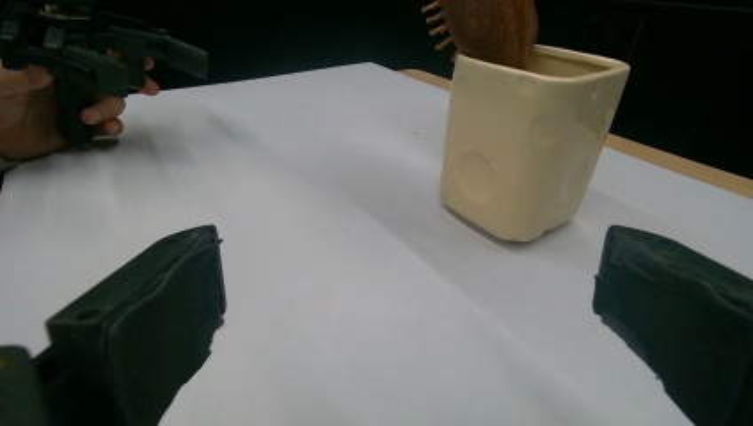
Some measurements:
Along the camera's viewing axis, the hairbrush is 23.3 cm out.
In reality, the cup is 9.8 cm wide.
